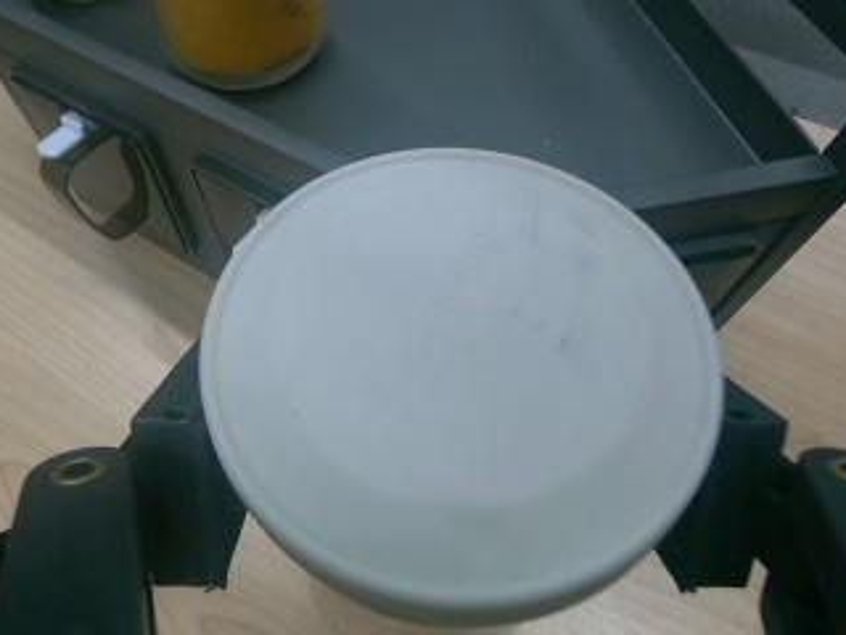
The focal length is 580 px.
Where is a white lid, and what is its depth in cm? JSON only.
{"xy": [463, 377], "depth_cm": 7.0}
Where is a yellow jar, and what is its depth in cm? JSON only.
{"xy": [241, 43], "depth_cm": 19.3}
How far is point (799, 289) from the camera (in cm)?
30.3
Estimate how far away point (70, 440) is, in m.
0.259
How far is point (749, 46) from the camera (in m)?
1.353
